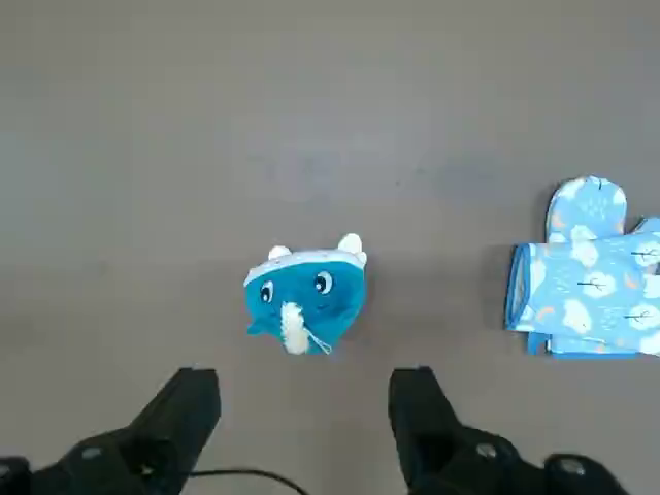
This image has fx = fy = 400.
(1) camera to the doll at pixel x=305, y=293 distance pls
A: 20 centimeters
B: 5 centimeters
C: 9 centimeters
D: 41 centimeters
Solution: D: 41 centimeters
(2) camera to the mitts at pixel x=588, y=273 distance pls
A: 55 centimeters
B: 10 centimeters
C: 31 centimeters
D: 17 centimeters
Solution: A: 55 centimeters
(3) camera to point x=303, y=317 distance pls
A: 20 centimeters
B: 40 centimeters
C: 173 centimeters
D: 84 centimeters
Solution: B: 40 centimeters
